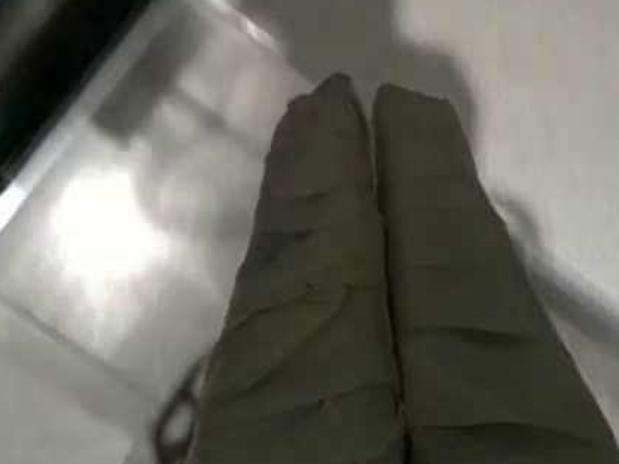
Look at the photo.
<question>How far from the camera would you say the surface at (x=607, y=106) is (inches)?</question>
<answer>~19.6 inches.</answer>
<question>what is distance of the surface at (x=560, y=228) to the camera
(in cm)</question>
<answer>~49.7 centimeters.</answer>
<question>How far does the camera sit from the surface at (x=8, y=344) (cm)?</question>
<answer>~117.8 centimeters.</answer>
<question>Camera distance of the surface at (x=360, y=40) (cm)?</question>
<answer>~47.7 centimeters.</answer>
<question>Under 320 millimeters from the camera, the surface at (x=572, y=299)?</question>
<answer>No.</answer>
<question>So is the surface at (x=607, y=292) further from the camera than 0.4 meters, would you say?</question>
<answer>Yes.</answer>
